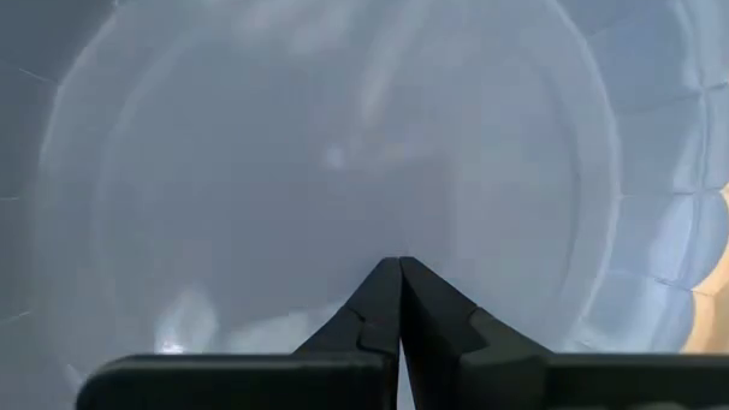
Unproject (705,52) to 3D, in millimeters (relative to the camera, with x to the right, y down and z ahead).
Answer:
(105, -47, 118)

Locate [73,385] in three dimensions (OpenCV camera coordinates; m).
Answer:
(-0.076, 0.047, 0.101)

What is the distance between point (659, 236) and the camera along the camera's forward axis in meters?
0.131

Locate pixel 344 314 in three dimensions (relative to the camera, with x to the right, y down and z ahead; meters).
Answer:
(-0.004, 0.020, 0.071)

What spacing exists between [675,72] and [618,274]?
0.222 ft

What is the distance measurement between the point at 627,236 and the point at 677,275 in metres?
0.024

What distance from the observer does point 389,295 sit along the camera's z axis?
7.9 cm

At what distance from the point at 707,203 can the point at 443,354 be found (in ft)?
0.406

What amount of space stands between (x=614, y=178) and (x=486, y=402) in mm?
111

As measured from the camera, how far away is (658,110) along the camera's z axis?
4.93 inches

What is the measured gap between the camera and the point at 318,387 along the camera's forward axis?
3.5cm

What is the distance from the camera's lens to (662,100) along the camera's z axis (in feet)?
0.407

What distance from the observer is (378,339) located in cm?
6.1

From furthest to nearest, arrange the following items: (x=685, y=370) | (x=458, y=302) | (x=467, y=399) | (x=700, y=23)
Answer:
(x=700, y=23)
(x=458, y=302)
(x=467, y=399)
(x=685, y=370)

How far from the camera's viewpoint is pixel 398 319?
70 millimetres

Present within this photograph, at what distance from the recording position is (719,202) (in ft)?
0.424

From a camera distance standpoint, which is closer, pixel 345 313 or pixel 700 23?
pixel 345 313

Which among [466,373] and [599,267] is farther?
[599,267]

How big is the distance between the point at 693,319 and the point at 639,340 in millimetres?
23

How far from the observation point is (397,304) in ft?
0.248

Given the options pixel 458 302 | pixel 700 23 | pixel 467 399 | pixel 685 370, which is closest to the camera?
pixel 685 370

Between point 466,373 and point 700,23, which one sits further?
point 700,23

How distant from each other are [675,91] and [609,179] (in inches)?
1.32
